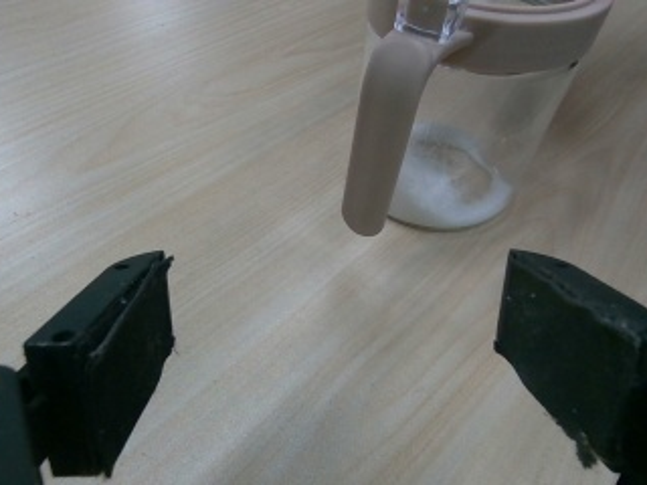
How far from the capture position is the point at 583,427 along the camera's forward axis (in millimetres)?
74

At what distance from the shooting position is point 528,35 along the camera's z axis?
0.431 ft

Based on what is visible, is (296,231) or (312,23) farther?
(312,23)

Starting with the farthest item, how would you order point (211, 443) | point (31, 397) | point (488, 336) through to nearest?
point (488, 336), point (211, 443), point (31, 397)

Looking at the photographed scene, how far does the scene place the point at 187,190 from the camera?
8.20 inches

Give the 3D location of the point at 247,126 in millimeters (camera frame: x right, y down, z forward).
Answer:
(-43, -65, 246)

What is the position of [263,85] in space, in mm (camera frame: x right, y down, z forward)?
(-38, -99, 276)

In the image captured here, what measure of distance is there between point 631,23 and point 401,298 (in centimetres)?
36.1

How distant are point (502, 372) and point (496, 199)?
0.078 m

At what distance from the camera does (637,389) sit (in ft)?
0.209

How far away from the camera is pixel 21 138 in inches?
8.90

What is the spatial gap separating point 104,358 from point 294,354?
9.6 centimetres

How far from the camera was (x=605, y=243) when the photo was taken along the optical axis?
8.03 inches

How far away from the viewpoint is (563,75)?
0.155 meters

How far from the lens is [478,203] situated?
195 mm

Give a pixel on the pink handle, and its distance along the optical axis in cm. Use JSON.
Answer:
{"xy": [383, 132], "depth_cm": 13.7}

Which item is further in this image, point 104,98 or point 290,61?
point 290,61

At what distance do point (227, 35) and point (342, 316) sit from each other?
248 millimetres
